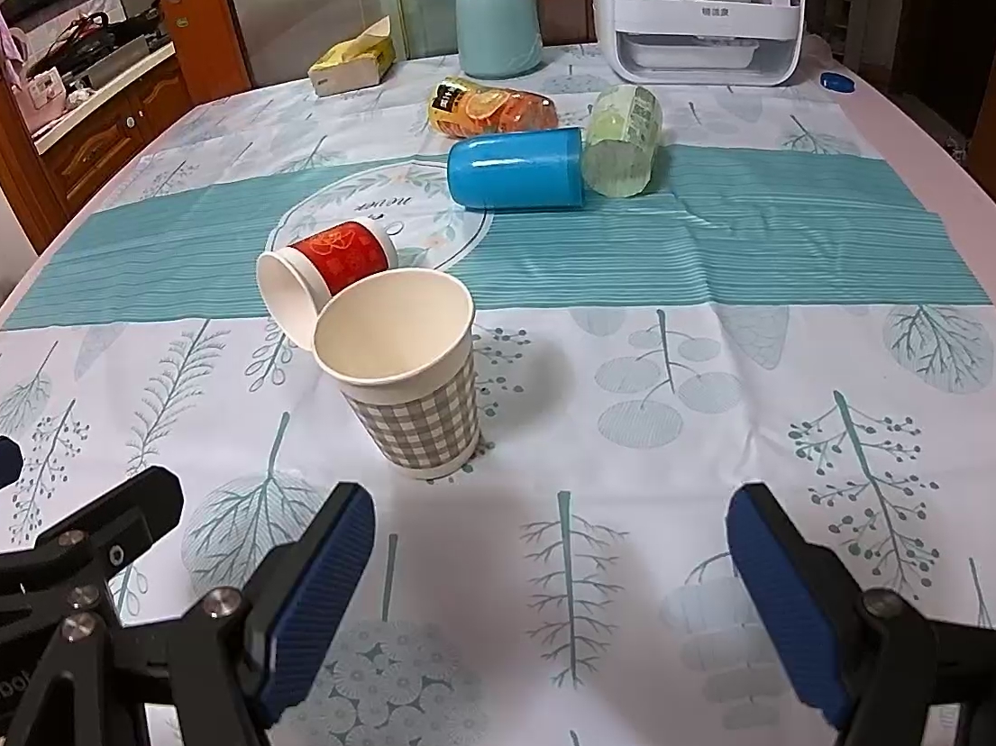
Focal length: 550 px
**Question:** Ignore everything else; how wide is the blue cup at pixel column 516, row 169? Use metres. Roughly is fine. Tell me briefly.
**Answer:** 0.06 m, roughly.

